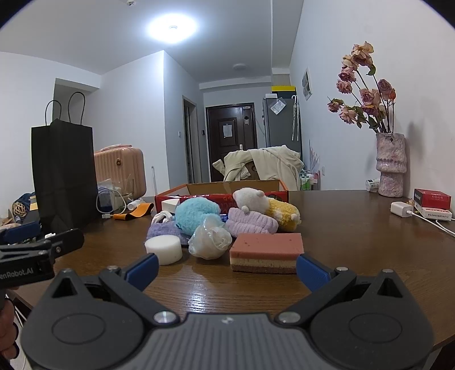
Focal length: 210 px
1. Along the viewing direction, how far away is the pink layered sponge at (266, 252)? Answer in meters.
0.266 m from the camera.
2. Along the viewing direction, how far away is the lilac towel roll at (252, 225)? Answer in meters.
0.355 m from the camera.
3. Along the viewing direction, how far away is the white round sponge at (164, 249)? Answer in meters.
0.307 m from the camera.
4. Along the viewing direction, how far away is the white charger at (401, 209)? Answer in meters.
0.402 m from the camera.
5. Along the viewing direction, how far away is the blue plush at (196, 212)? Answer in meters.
0.369 m from the camera.
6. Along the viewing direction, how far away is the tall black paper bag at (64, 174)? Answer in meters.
0.439 m from the camera.
